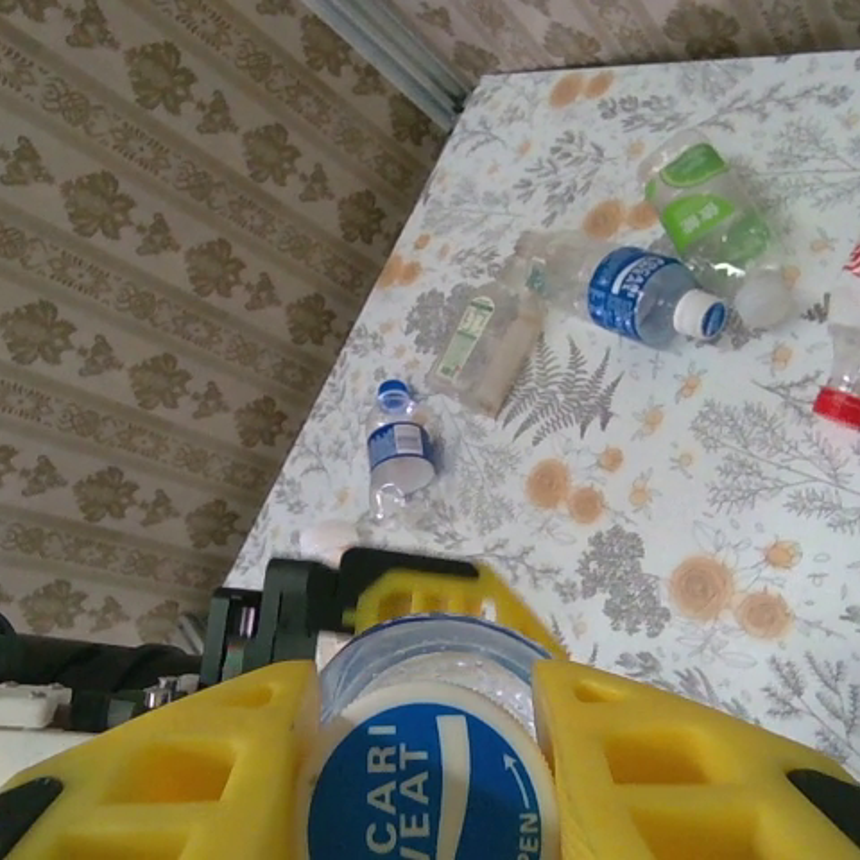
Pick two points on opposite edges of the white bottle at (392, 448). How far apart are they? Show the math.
True size ≈ 5.9 cm
Edges: (369, 450), (433, 446)
Size in pixels = sqrt((433 - 369)^2 + (450 - 446)^2) = 64 px
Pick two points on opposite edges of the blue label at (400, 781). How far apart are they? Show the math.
True size ≈ 2.3 cm
Edges: (318, 781), (533, 781)
Size in pixels = 533 - 318 = 215 px
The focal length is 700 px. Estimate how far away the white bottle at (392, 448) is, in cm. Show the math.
Distance = focal length * true size / size in pixels = 700 * 5.9 / 64 = 64.5 cm
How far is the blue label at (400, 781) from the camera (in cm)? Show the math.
Distance = focal length * true size / size in pixels = 700 * 2.3 / 215 = 7.5 cm
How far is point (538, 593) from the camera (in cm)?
53.7
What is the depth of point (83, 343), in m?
0.72
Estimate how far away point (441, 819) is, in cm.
7.3
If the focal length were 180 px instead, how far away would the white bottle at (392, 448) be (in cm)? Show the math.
Distance = focal length * true size / size in pixels = 180 * 5.9 / 64 = 16.6 cm
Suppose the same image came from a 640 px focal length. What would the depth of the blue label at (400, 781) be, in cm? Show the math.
Distance = focal length * true size / size in pixels = 640 * 2.3 / 215 = 6.8 cm
